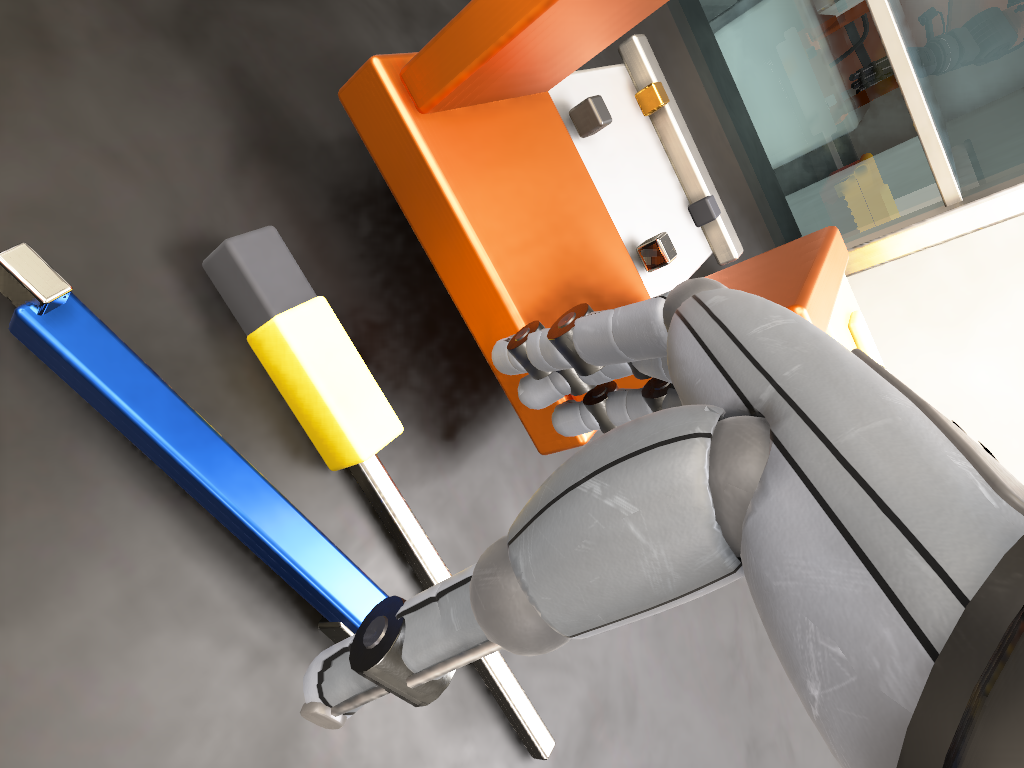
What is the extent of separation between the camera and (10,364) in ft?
0.521

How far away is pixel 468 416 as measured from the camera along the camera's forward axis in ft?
0.901

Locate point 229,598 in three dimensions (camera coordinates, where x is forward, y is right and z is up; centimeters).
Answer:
(18.2, -8.3, -6.3)

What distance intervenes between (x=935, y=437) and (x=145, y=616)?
0.183 metres

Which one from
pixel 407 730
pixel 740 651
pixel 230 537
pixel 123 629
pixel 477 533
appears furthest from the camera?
pixel 740 651

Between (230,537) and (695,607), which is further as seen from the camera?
(695,607)

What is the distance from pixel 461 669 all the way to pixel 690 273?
27.2cm

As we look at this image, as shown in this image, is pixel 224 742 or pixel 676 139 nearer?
pixel 224 742

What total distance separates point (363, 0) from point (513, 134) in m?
0.115

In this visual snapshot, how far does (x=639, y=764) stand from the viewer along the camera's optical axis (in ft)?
0.969

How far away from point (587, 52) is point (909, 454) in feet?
0.794

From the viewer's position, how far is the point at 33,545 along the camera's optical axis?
0.152m

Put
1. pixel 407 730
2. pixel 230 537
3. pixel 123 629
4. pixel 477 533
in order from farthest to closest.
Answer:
pixel 477 533
pixel 407 730
pixel 230 537
pixel 123 629

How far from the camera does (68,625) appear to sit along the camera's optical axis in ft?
0.502

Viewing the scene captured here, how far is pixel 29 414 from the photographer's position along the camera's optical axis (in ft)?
0.521

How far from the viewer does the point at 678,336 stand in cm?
10.5

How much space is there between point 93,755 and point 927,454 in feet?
0.614

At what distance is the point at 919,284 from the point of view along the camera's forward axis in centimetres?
144.6

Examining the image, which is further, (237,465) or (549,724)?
(549,724)

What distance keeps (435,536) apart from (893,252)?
23.88 inches

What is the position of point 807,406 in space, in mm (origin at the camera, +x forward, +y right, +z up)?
(75, 36, -3)

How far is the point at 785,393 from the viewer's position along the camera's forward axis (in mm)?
79

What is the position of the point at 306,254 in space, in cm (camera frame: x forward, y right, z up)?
(23.5, -7.8, 4.9)
